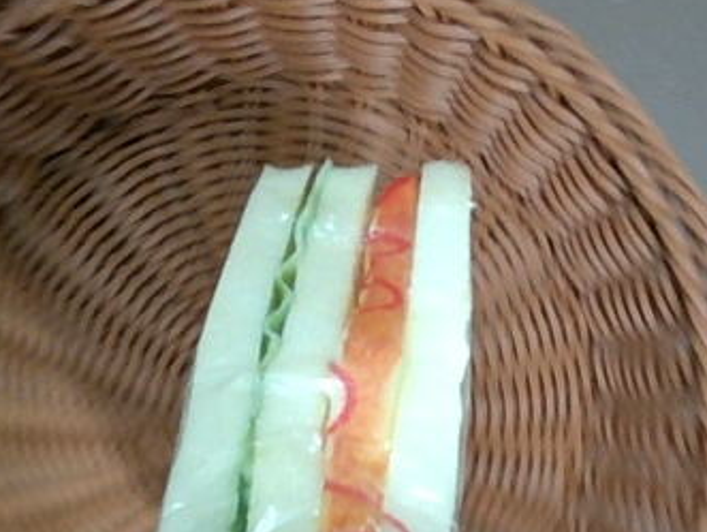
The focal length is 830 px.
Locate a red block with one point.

not in view

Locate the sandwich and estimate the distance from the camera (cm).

(327, 492), 13.2 cm

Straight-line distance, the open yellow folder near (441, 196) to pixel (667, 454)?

not in this picture

